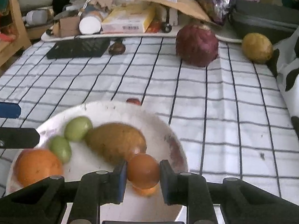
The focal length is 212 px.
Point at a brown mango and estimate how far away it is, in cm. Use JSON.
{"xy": [116, 143], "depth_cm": 21.2}
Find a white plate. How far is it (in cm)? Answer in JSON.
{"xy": [106, 108], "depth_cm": 26.9}
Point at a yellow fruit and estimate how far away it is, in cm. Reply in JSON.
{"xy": [257, 48], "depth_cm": 32.8}
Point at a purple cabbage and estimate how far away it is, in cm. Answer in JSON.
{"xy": [196, 46], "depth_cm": 32.0}
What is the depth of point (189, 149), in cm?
24.4
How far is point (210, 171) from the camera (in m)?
0.219
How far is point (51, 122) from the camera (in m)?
0.259
